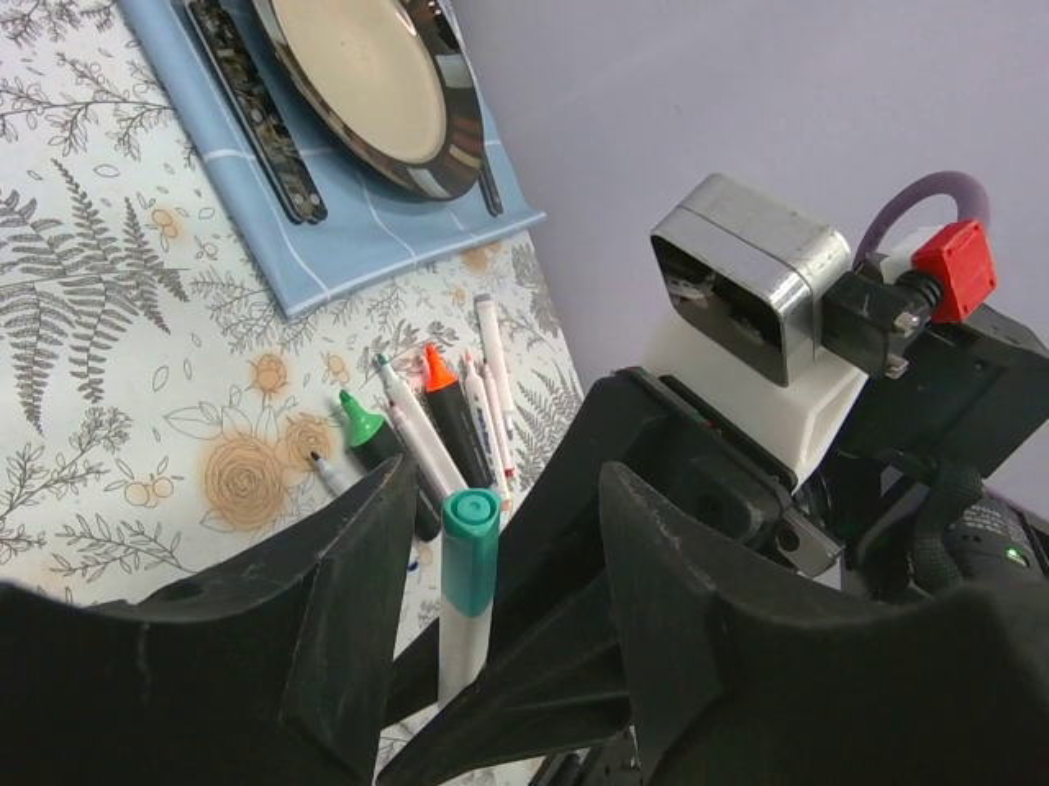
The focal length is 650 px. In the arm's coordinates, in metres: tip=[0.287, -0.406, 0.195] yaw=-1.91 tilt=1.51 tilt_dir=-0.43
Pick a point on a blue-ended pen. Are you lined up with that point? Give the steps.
Blue-ended pen: pixel (467, 511)
Going straight down, the gripper lands at: (112, 590)
Gap right in the picture ≈ -0.016 m (as if seen from straight overhead; perspective puts the point's pixel right of the landing spot)
Gap up in the picture ≈ -0.015 m (as if seen from straight overhead; perspective puts the point's pixel above the landing spot)
Picture right, in the arm's axes = (cos(yaw), sin(yaw)) = (cos(-1.91), sin(-1.91)) = (-0.333, -0.943)
Picture up, in the arm's axes = (-sin(yaw), cos(yaw)) = (0.943, -0.333)
Move = gap right × picture right + gap up × picture up = -0.016 × (-0.333, -0.943) + (-0.015) × (0.943, -0.333) = (-0.009, 0.020) m
New position = tip + move = (0.287, -0.406) + (-0.009, 0.020) = (0.278, -0.386) m
Length of the move = √((-0.009)² + 0.020²) = 0.022 m
Lined up (within 0.02 m)? 0.022 ≥ 0.02, so no
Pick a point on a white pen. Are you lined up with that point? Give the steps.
White pen: pixel (336, 475)
Going straight down, the gripper lands at: (112, 590)
Gap right in the picture ≈ 0.083 m
Gap up in the picture ≈ 0.078 m
Picture right, in the arm's axes = (cos(yaw), sin(yaw)) = (cos(-1.91), sin(-1.91)) = (-0.333, -0.943)
Picture up, in the arm's axes = (-sin(yaw), cos(yaw)) = (0.943, -0.333)
Move = gap right × picture right + gap up × picture up = 0.083 × (-0.333, -0.943) + 0.078 × (0.943, -0.333) = (0.046, -0.104) m
New position = tip + move = (0.287, -0.406) + (0.046, -0.104) = (0.333, -0.510) m
Length of the move = √(0.046² + (-0.104)²) = 0.114 m
Lined up (within 0.02 m)? 0.114 ≥ 0.02, so no
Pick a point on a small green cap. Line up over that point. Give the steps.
Small green cap: pixel (366, 421)
Going straight down, the gripper lands at: (112, 590)
Gap right in the picture ≈ 0.088 m
Gap up in the picture ≈ 0.108 m
Picture right, in the arm's axes = (cos(yaw), sin(yaw)) = (cos(-1.91), sin(-1.91)) = (-0.333, -0.943)
Picture up, in the arm's axes = (-sin(yaw), cos(yaw)) = (0.943, -0.333)
Move = gap right × picture right + gap up × picture up = 0.088 × (-0.333, -0.943) + 0.108 × (0.943, -0.333) = (0.073, -0.119) m
New position = tip + move = (0.287, -0.406) + (0.073, -0.119) = (0.360, -0.525) m
Length of the move = √(0.073² + (-0.119)²) = 0.140 m
Lined up before the move (within 0.02 m)? 0.140 ≥ 0.02, so no
